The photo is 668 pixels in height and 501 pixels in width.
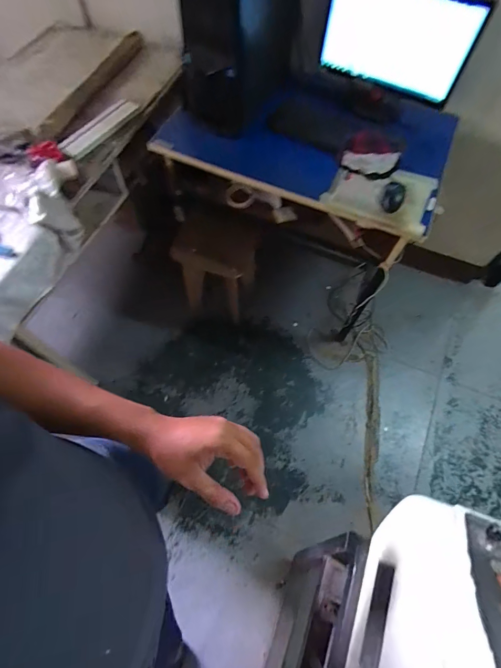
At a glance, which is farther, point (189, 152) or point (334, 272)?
point (334, 272)

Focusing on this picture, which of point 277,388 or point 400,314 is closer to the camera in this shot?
point 277,388

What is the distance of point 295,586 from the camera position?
1.258 m

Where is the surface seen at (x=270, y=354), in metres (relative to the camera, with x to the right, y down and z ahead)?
(0.096, 0.099, 1.710)

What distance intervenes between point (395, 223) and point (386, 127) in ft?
1.261

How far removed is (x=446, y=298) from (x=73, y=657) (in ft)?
6.838

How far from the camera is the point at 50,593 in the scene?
12.70 inches

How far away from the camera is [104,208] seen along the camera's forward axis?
1.166 metres

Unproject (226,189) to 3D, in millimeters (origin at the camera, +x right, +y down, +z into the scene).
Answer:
(-84, -510, 1241)

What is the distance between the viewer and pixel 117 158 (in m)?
1.245

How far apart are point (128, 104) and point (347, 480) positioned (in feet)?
5.472

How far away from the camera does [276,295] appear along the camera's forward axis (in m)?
1.923

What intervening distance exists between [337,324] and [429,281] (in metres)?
0.614

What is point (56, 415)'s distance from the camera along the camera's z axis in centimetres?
40.7

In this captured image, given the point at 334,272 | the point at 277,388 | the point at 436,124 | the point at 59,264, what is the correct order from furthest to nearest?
the point at 334,272
the point at 277,388
the point at 436,124
the point at 59,264

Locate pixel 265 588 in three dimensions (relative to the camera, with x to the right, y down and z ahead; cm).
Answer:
(5.7, 92.9, 128.2)

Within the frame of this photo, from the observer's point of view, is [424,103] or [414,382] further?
[414,382]

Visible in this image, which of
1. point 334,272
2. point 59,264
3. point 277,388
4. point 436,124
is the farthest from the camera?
point 334,272

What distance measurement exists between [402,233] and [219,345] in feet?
3.162

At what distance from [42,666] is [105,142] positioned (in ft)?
4.357

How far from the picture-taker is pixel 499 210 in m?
1.540

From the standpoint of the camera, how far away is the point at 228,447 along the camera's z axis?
1.330 feet

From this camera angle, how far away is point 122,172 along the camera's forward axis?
1.250 metres
